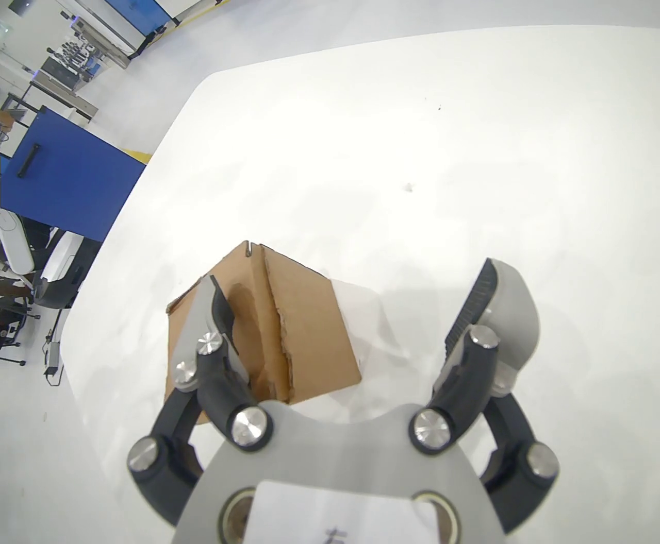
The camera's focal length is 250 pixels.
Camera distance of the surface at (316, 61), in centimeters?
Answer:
~32.1 cm.
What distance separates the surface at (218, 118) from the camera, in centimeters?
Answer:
~39.5 cm.
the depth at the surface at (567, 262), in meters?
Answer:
~0.139 m.
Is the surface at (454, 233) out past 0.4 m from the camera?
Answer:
No.
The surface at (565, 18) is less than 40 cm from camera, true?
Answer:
No.
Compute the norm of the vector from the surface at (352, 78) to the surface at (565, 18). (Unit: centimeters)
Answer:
~133.9 cm.
